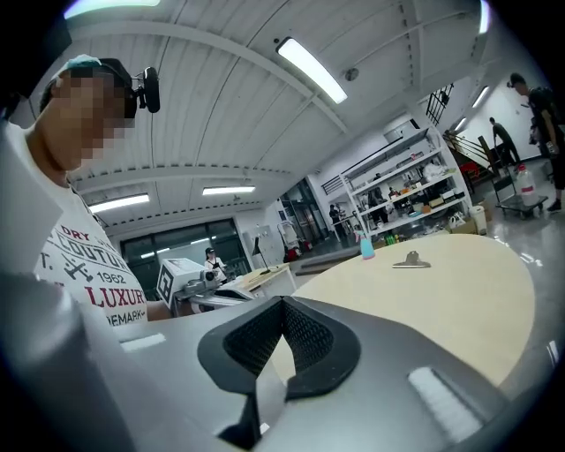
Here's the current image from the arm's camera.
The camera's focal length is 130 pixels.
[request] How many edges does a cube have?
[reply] A cube has 12 edges.
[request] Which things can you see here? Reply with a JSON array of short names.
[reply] ["black gripper fingers", "pale tabletop", "metal clip", "light blue object", "person in a white printed shirt", "white shelves", "ceiling lights", "people in the background", "cart"]
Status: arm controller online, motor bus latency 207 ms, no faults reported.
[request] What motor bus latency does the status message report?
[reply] The reported motor bus latency is 207 ms.
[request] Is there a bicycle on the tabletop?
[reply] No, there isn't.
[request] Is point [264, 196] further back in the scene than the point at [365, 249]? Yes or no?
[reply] yes
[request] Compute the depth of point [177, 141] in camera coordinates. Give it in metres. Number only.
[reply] 1.38
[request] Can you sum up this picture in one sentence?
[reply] A wide-angle view from a gripper shows a workshop-like room with a pale round-edged tabletop, a person in a printed white shirt on the left, and shelves and other people in the background.
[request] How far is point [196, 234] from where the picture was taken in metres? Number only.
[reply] 3.57
